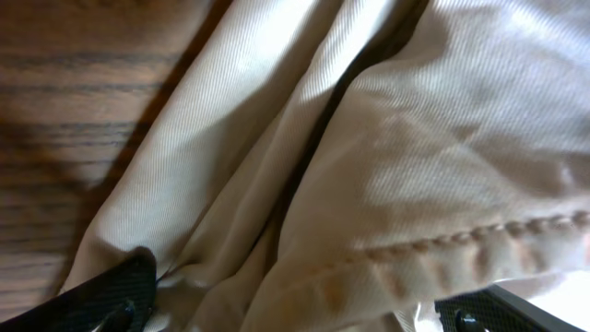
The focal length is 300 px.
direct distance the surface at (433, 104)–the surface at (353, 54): 0.8 inches
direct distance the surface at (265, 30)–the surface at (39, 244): 3.2 inches
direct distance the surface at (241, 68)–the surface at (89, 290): 2.4 inches
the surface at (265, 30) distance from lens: 2.4 inches
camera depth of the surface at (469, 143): 2.6 inches
